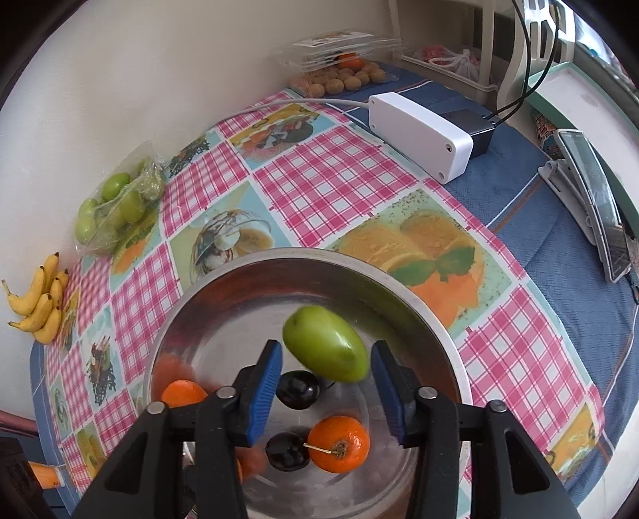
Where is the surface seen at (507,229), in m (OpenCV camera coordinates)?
(0.158, -0.045, 0.166)

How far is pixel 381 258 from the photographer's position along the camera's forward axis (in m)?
0.180

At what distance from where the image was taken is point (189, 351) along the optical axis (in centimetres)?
17.4

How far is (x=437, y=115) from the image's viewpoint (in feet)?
0.556

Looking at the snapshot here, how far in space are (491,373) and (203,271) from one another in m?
0.254

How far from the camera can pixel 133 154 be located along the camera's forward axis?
27.3 cm

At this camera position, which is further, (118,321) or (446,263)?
(118,321)

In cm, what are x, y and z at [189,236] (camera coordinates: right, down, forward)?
(-14.4, -4.8, 23.2)

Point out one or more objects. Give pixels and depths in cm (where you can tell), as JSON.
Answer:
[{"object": "steel bowl", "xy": [419, 315], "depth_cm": 12.8}, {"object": "phone", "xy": [599, 199]}, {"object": "white box", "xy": [419, 135], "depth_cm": 17.9}, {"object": "green apple", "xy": [326, 349], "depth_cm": 11.8}]

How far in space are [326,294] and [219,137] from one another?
30.7 centimetres

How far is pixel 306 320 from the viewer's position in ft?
0.405

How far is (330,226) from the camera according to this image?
0.200 meters

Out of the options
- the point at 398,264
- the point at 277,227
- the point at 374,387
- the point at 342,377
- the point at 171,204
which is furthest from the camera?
the point at 171,204

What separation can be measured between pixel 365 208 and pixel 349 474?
20.6 cm

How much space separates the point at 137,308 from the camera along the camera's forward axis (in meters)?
0.217

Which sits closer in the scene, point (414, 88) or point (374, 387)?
point (374, 387)

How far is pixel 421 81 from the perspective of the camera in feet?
0.896

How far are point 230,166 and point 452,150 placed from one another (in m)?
0.241
